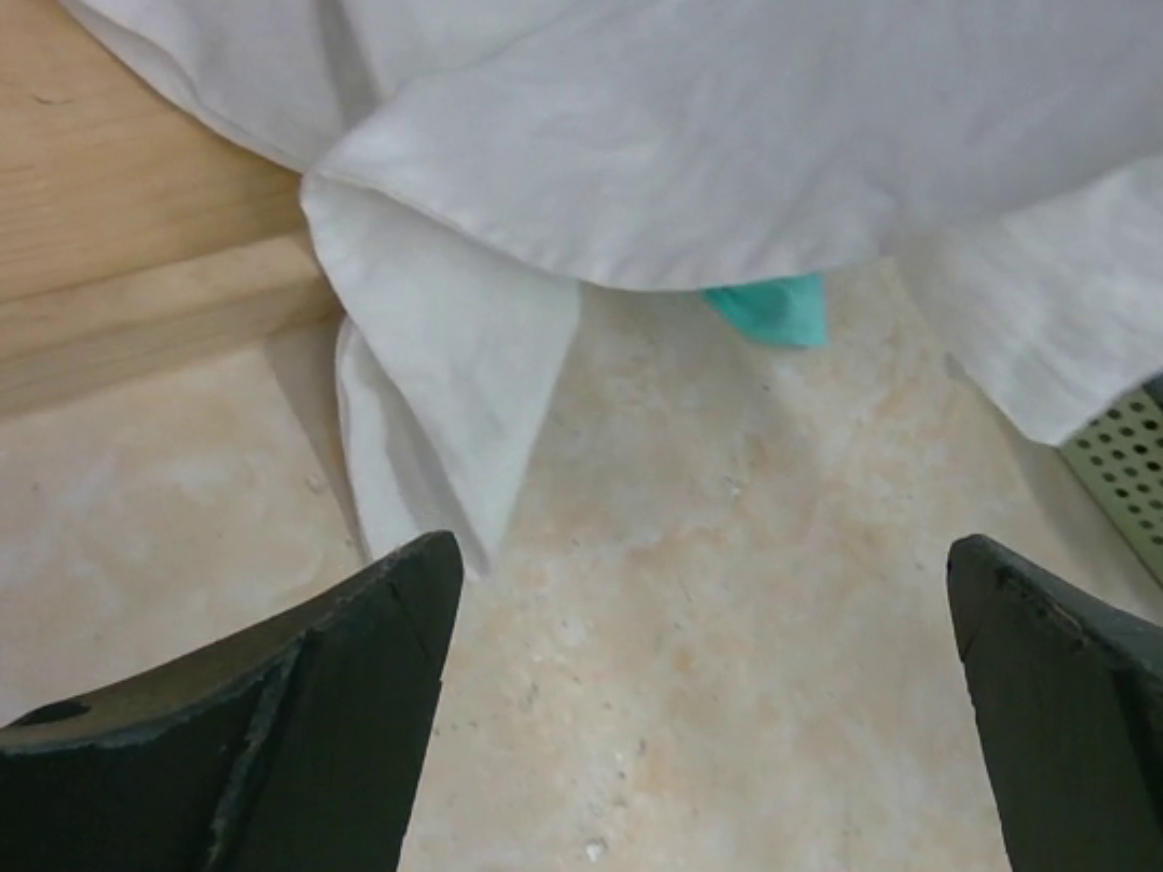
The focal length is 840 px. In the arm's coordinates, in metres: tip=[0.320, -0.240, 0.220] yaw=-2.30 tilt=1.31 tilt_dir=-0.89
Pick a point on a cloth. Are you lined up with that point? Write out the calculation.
Cloth: pixel (782, 313)
Where the gripper would land, going straight down: (429, 682)
Error right in the picture ≈ 0.154 m
Error up in the picture ≈ 0.197 m
Picture right, in the arm's axes = (cos(yaw), sin(yaw)) = (cos(-2.30), sin(-2.30)) = (-0.666, -0.746)
Picture up, in the arm's axes = (-sin(yaw), cos(yaw)) = (0.746, -0.666)
Move = error right * picture right + error up * picture up = 0.154 * (-0.666, -0.746) + 0.197 * (0.746, -0.666) = (0.044, -0.246) m
New position = tip + move = (0.320, -0.240) + (0.044, -0.246) = (0.364, -0.486) m
Distance to move = sqrt(0.044^2 + (-0.246)^2) = 0.250 m
Lined up (within 0.02 m)? 0.250 >= 0.02, so no
